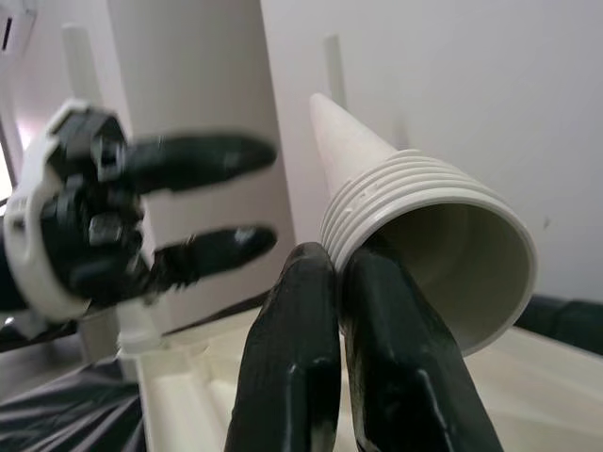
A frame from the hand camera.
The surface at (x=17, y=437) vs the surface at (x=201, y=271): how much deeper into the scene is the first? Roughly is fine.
21 centimeters
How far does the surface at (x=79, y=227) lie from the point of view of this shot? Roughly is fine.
16 centimeters
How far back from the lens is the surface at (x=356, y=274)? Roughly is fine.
7 centimeters
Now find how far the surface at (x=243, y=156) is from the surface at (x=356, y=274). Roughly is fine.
10 centimeters
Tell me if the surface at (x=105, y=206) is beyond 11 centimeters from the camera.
yes
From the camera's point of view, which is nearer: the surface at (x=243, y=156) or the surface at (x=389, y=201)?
the surface at (x=389, y=201)
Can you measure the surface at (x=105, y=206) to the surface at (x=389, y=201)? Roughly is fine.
14 centimeters
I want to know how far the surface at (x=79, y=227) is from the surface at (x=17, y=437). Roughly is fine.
41 centimeters
